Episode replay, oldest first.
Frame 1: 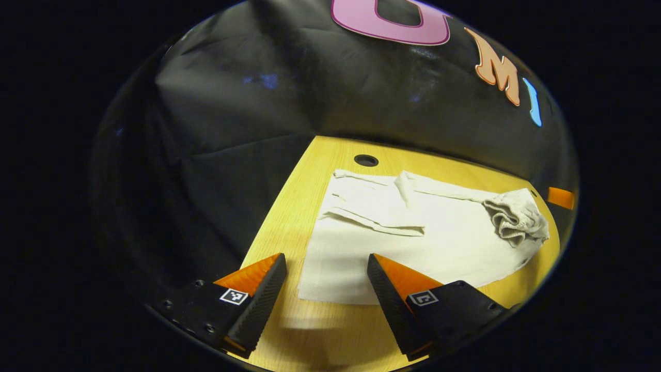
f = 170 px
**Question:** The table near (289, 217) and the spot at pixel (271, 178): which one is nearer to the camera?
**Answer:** The table near (289, 217) is the nearer one.

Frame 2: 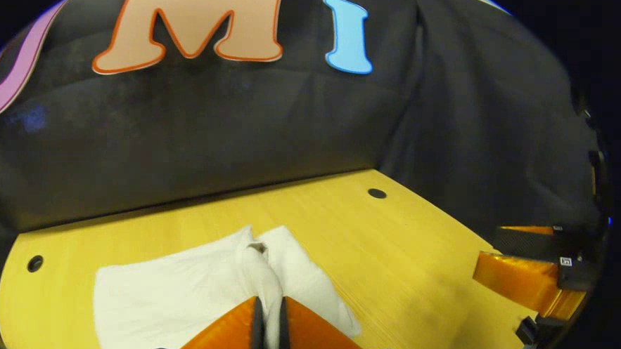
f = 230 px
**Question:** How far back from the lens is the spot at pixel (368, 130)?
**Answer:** 58.3 centimeters, roughly.

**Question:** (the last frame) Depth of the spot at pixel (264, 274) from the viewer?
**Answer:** I'd estimate 14.5 centimeters.

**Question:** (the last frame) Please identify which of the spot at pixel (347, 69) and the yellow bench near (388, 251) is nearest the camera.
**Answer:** The yellow bench near (388, 251) is closer to the camera.

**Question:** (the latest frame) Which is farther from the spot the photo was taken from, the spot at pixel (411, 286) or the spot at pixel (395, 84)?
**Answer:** I'd go with the spot at pixel (395, 84).

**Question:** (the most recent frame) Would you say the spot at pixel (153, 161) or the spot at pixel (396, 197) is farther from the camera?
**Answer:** The spot at pixel (396, 197), I'd say.

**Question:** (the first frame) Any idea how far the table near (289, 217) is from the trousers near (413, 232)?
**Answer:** It's about 16.3 centimeters.

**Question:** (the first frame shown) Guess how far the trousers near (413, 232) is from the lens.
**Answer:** It's about 18.8 centimeters away.

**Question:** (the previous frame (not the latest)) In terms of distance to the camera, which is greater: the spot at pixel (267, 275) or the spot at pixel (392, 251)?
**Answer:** It's the spot at pixel (392, 251).

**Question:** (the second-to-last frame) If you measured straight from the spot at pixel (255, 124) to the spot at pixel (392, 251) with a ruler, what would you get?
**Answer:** Estimated: 42.4 centimeters.

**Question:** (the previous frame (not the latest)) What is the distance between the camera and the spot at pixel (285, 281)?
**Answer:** Looks like 13.5 centimeters.

